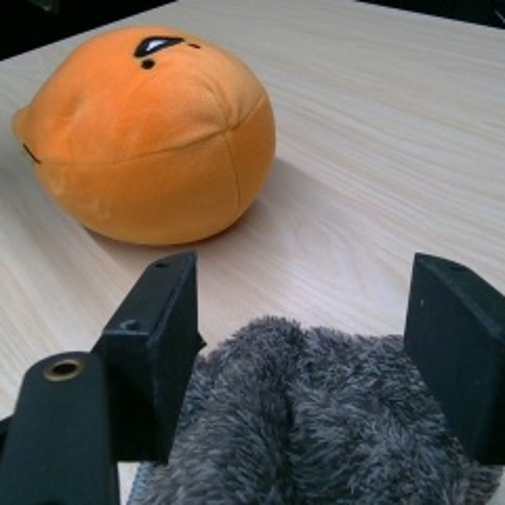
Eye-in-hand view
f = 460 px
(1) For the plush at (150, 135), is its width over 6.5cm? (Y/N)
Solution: Y
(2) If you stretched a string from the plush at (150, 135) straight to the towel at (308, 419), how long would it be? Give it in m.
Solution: 0.136m
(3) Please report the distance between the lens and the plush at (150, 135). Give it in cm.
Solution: 20.2cm
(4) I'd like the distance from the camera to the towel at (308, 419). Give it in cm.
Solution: 13.5cm
